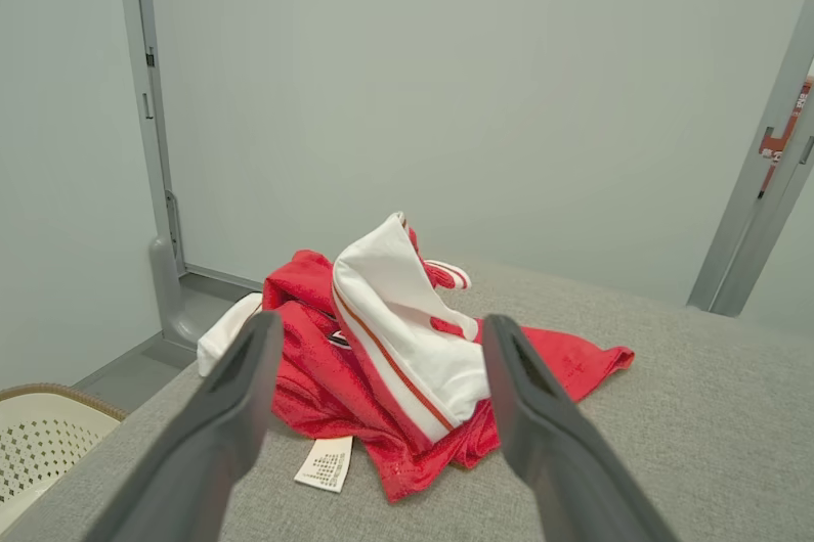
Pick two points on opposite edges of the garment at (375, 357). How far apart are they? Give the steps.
Real size ≈ 13.4 cm
Endpoints: (357, 241), (397, 499)
Size in pixels = √((397 - 357)² + (499 - 241)²) = 261 px
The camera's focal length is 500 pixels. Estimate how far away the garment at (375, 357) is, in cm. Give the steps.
Distance = focal length · real size / size in pixels = 500 · 13.4 / 261 = 25.7 cm
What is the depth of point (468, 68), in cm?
72.7
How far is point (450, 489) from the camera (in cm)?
26.4
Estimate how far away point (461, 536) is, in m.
0.242
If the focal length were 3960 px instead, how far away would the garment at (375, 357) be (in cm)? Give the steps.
Distance = focal length · real size / size in pixels = 3960 · 13.4 / 261 = 203.3 cm
